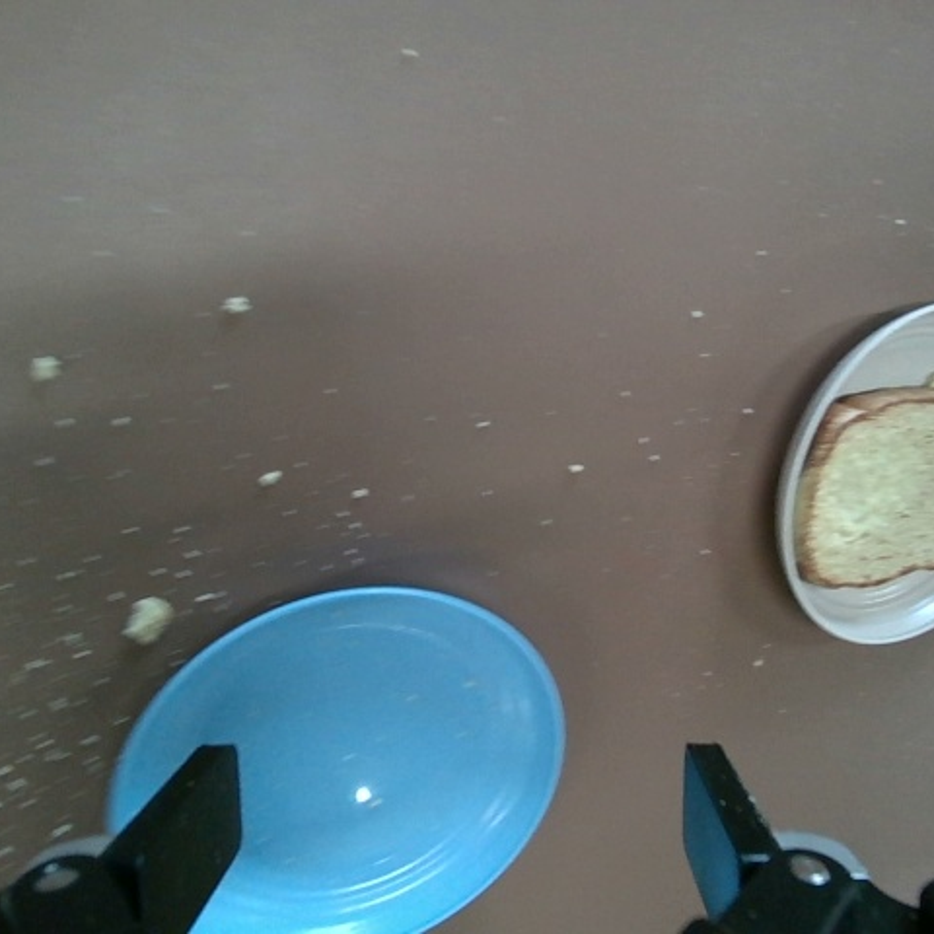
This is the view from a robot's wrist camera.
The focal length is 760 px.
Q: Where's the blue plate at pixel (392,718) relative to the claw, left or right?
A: Left
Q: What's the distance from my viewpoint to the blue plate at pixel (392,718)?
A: 0.35 m
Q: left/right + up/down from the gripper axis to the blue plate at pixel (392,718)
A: Left 0.05 m, then down 0.07 m
